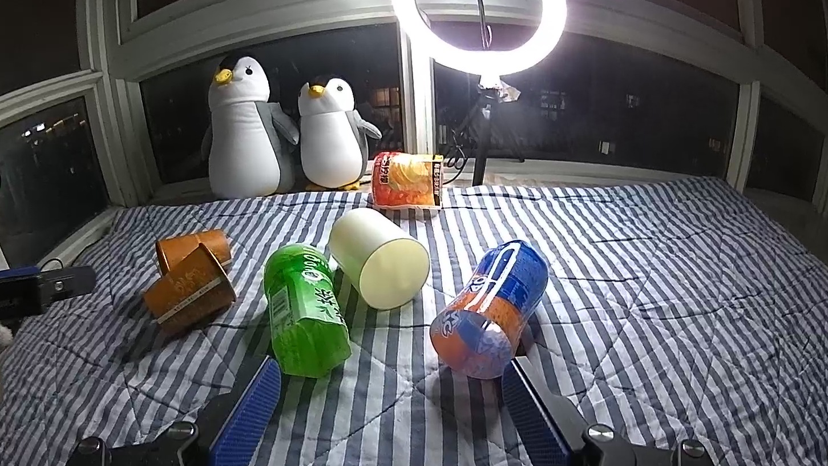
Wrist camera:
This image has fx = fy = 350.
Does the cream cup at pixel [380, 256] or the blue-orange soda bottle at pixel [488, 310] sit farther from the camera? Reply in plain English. That would be the cream cup.
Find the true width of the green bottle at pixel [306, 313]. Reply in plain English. Just about 58mm.
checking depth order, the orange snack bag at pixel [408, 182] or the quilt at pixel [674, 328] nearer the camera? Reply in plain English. The nearer one is the quilt.
